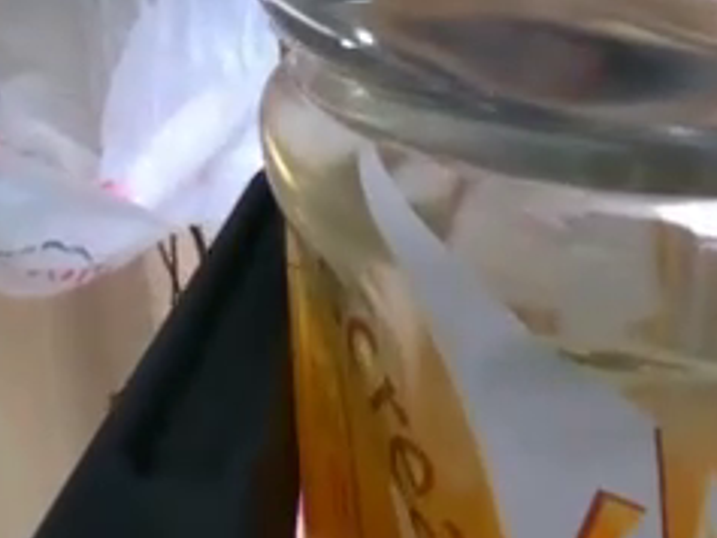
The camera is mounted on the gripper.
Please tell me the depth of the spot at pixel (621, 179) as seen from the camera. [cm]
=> 7.2
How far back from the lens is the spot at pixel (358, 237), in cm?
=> 8.1
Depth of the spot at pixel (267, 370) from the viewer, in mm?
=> 92
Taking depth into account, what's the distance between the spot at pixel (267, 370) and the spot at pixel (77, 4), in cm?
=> 44.8
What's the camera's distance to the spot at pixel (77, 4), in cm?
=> 49.7
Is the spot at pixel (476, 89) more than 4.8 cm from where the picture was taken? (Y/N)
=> Y
